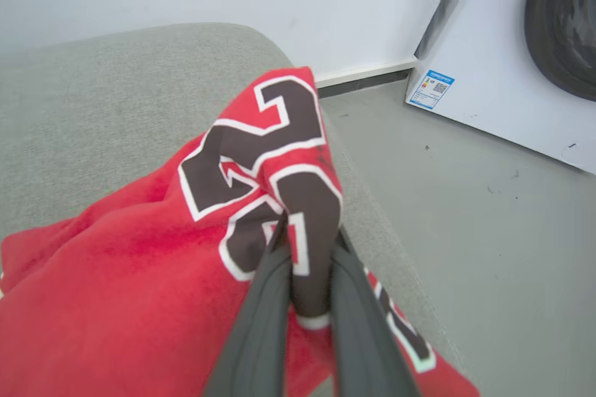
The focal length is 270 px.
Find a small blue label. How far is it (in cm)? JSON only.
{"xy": [435, 83], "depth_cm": 71.2}
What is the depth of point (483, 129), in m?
0.763
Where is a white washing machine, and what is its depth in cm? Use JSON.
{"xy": [538, 70], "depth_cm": 59.5}
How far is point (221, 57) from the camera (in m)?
0.296
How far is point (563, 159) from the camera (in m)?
0.738
